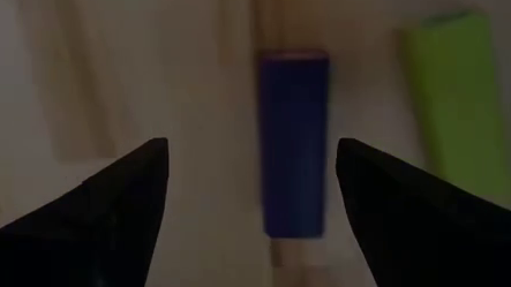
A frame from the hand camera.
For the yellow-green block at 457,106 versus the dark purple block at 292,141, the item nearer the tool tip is the dark purple block.
